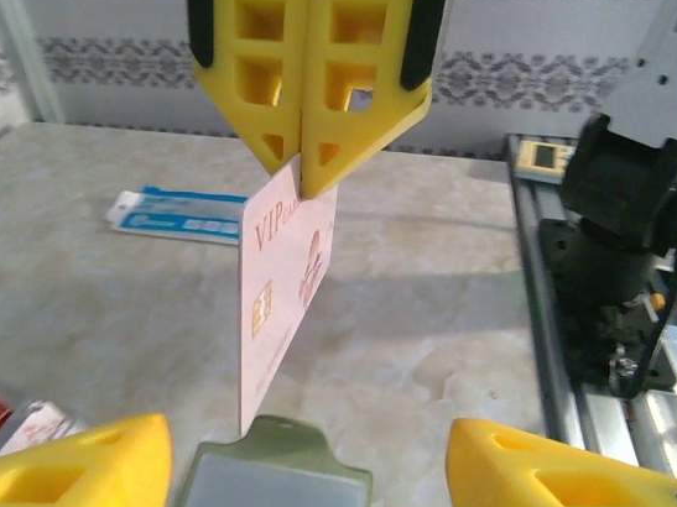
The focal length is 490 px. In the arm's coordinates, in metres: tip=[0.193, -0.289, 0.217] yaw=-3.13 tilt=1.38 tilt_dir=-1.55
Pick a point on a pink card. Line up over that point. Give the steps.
Pink card: at (287, 286)
Spot straight below the gripper: below the picture
Gap right in the picture ≈ -0.005 m
Gap up in the picture ≈ 0.037 m
Picture right, in the arm's axes = (cos(yaw), sin(yaw)) = (cos(-3.13), sin(-3.13)) = (-1.000, -0.012)
Picture up, in the arm's axes = (-sin(yaw), cos(yaw)) = (0.012, -1.000)
Move = gap right * picture right + gap up * picture up = -0.005 * (-1.000, -0.012) + 0.037 * (0.012, -1.000) = (0.005, -0.037) m
Target = tip + move = (0.193, -0.289) + (0.005, -0.037) = (0.198, -0.326) m
Length of the move = sqrt(0.005^2 + (-0.037)^2) = 0.037 m
Lined up already (within 0.02 m)? 0.037 >= 0.02, so no
